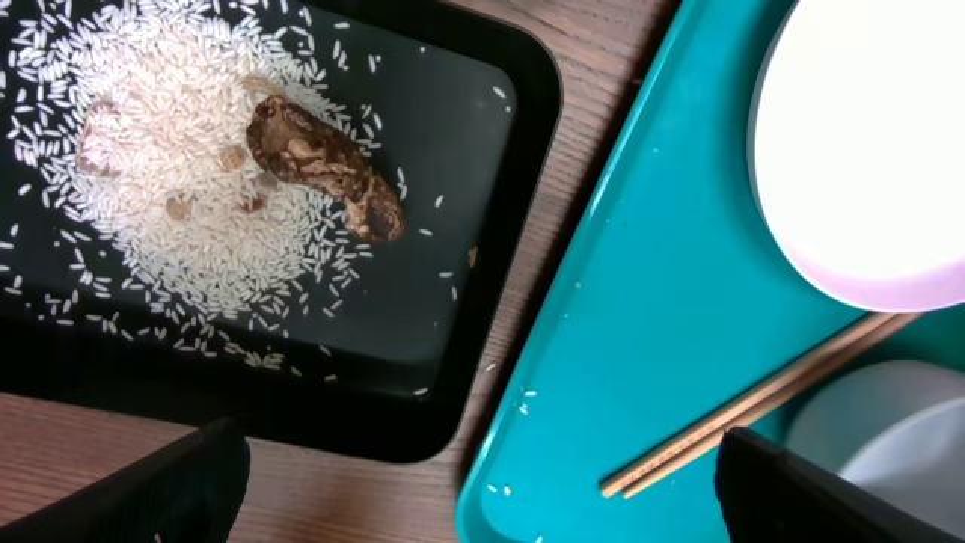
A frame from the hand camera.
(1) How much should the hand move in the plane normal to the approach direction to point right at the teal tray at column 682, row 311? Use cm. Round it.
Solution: You'd move 10 cm right and 6 cm down.
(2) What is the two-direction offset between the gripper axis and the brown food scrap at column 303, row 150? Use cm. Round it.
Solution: You'd move 7 cm left and 3 cm up.
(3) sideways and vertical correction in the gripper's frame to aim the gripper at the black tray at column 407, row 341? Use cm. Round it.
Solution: You'd move 4 cm left and 6 cm down.
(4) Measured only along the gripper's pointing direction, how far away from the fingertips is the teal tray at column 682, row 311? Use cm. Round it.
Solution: Approximately 15 cm.
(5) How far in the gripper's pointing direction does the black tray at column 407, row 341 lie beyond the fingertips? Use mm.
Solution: 132 mm.
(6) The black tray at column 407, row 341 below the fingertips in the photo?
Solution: No.
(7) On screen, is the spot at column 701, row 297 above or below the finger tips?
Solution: In the image, the spot at column 701, row 297 is above the finger tips.
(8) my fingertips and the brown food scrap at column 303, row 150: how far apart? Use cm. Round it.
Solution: 14 cm, roughly.
